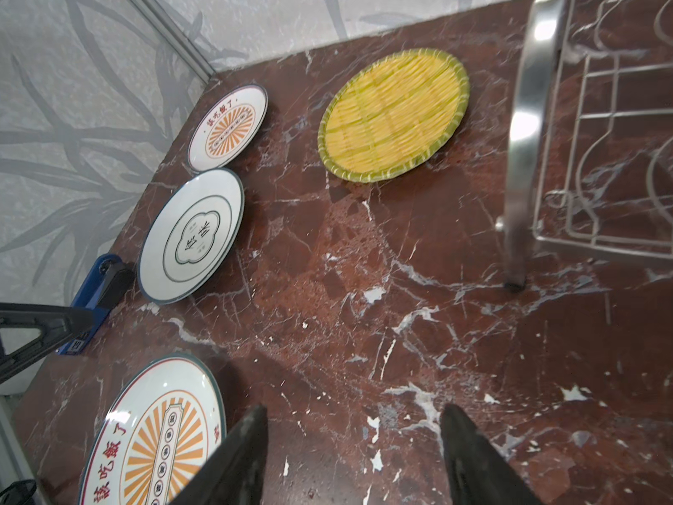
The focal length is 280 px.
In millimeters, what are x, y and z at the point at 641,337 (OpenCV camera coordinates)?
(194, 50, 170)

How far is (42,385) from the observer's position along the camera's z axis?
0.480 meters

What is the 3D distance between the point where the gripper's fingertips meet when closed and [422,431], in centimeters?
14.8

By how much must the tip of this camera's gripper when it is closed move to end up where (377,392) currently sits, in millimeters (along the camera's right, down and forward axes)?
(30, 57, 139)

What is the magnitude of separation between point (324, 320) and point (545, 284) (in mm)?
189

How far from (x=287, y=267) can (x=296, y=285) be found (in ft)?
0.091

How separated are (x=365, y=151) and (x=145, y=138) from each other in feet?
1.857

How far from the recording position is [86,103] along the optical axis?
0.565 m

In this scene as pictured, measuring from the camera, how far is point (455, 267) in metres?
0.242

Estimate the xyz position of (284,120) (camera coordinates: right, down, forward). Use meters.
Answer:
(-0.081, -0.194, 0.455)

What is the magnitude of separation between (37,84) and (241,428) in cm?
71.9

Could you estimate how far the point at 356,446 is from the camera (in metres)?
0.224

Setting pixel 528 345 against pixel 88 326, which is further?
pixel 88 326

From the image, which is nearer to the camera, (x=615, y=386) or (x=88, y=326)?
(x=615, y=386)

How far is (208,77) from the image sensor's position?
70.3 cm

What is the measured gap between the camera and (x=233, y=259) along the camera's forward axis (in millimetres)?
381

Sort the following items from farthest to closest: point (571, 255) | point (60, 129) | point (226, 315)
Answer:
point (60, 129), point (226, 315), point (571, 255)

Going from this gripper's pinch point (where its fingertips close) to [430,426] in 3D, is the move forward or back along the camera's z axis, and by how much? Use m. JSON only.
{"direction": "forward", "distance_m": 0.112}

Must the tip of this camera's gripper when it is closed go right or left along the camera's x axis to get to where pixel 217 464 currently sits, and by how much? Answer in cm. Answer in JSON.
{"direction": "left", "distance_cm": 3.2}

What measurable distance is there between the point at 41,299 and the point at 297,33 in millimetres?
665

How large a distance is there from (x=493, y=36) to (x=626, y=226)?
25.3 centimetres

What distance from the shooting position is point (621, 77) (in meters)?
0.237

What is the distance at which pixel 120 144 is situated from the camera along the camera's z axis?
616mm

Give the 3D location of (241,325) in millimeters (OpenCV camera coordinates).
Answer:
(-108, 79, 331)

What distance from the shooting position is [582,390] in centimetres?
17.4

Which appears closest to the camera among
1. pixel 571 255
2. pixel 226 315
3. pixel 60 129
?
pixel 571 255

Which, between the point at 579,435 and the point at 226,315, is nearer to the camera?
the point at 579,435
